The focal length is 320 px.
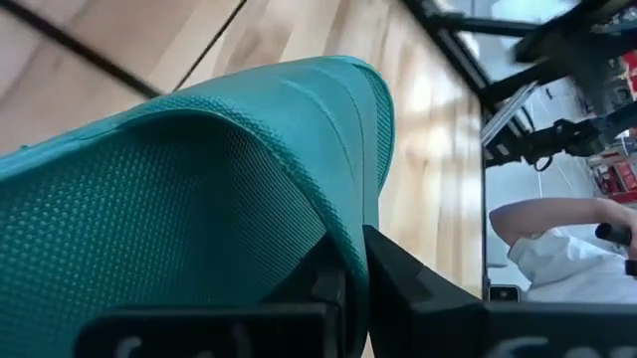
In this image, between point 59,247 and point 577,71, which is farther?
point 577,71

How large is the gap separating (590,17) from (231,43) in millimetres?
297

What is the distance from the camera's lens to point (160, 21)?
252 millimetres

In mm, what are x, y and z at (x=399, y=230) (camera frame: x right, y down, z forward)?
(98, 60, 402)

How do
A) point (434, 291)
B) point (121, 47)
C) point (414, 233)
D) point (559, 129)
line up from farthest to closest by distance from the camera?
point (559, 129) > point (414, 233) > point (121, 47) > point (434, 291)

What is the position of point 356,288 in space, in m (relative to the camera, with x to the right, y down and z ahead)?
(0.008, 0.025, 0.076)

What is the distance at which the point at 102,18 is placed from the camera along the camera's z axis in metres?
0.224

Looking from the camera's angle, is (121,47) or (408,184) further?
(408,184)

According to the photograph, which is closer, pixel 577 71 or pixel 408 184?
pixel 577 71

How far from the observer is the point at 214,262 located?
0.409 feet

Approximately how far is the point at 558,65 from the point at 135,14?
337mm

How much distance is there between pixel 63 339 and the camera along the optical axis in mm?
95

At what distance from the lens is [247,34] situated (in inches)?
12.13

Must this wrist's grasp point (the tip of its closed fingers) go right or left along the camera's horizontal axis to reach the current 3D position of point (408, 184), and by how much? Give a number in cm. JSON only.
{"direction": "right", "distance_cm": 10.9}

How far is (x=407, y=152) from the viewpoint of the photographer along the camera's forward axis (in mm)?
456

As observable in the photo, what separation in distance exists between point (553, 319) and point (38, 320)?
0.121 metres

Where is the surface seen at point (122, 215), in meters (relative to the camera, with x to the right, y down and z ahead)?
(-0.062, 0.010, 0.099)

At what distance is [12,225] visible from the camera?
0.267 feet

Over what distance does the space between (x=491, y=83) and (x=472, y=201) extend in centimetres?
29.7

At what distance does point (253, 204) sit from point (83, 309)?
0.206 feet

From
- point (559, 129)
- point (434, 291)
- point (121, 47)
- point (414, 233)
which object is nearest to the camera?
point (434, 291)

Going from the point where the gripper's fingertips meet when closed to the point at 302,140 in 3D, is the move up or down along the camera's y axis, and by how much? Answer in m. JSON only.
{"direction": "up", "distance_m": 0.029}

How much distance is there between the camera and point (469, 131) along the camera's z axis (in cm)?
62.4

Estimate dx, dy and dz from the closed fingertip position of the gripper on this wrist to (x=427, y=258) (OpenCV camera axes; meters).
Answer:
(0.132, 0.083, 0.320)

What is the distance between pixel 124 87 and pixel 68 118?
0.043 metres

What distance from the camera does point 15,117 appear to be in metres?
0.181

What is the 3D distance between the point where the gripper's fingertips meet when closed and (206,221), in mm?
54
